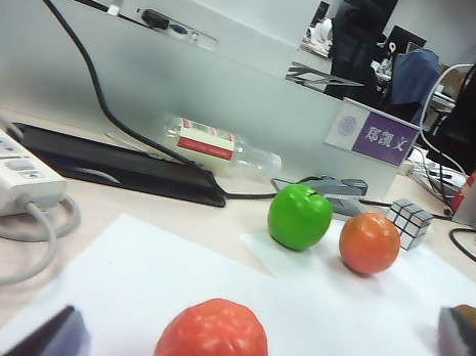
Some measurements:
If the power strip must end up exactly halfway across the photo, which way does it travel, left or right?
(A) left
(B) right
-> (B)
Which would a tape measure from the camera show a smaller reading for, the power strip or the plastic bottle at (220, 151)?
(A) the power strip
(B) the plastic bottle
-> (A)
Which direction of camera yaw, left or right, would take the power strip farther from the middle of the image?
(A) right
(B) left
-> (A)
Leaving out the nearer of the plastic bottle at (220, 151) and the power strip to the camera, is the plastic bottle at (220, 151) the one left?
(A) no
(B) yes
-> (B)
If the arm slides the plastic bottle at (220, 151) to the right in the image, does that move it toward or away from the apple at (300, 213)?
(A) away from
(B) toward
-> (B)
